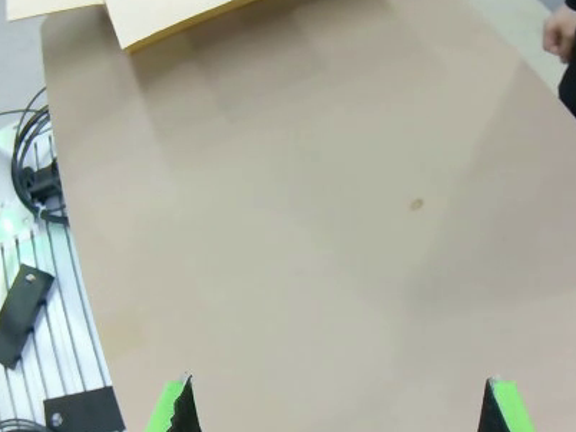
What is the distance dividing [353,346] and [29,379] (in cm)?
46.7

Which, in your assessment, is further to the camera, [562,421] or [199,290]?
[199,290]

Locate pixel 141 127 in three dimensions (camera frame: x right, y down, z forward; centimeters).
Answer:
(-18.3, -11.2, 62.4)

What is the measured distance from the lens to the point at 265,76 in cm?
63.6

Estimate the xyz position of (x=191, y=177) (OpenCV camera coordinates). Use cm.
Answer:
(-10.9, -4.4, 57.8)

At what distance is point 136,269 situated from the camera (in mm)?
532

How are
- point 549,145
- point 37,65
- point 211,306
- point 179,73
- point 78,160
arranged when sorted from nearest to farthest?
point 211,306 < point 549,145 < point 78,160 < point 179,73 < point 37,65

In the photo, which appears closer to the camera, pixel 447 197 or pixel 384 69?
pixel 447 197

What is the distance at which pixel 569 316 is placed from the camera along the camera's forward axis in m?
0.451

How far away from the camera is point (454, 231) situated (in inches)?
20.00

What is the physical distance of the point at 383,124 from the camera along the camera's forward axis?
581 mm

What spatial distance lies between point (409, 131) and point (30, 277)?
1.827 feet

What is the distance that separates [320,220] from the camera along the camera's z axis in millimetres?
532

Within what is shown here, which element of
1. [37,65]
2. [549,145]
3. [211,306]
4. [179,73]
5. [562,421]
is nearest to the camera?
[562,421]

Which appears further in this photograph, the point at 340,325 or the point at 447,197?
the point at 447,197

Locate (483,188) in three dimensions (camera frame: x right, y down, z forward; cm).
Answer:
(20.9, -3.1, 52.8)

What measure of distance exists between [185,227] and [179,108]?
17.0 centimetres

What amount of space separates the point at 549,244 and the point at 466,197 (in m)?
0.102

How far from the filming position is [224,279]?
1.689 feet

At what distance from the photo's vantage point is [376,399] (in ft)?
1.447

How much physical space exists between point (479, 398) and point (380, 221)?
202 mm

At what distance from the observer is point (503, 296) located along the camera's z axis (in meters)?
0.470

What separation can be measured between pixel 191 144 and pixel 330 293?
0.246m
